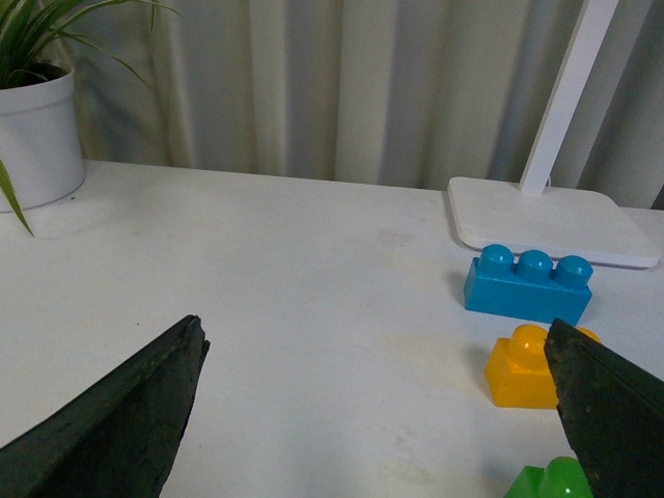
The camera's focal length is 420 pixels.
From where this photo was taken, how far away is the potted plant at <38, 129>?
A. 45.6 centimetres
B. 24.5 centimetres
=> A. 45.6 centimetres
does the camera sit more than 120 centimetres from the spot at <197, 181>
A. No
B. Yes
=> A. No
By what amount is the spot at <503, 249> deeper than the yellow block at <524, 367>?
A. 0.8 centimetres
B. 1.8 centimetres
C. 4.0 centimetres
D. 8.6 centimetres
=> D. 8.6 centimetres
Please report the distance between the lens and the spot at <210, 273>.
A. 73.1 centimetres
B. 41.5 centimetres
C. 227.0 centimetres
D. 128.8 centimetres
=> B. 41.5 centimetres
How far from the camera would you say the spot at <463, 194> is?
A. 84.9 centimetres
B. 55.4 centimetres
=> B. 55.4 centimetres
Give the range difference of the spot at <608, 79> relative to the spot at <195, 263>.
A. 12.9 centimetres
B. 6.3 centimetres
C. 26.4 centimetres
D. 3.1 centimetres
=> A. 12.9 centimetres
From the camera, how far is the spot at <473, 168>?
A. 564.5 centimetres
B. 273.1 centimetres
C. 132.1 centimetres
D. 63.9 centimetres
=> D. 63.9 centimetres
